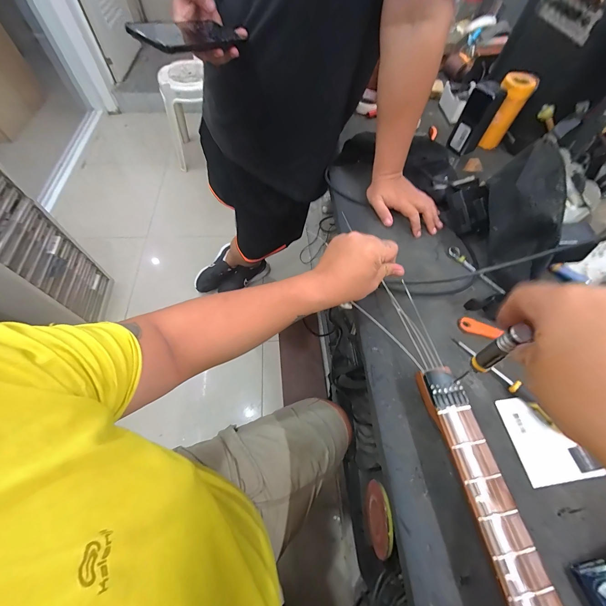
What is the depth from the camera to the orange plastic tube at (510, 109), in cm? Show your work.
Opposite edges: (528, 73), (478, 147)
Real size across the line of sight ≈ 20.3 cm
Size in pixels = sqrt((528 - 478)^2 + (147 - 73)^2) = 89 px
Focal length ≈ 280 px
Depth = focal length * real size / size in pixels = 280 * 20.3 / 89 = 63.9 cm
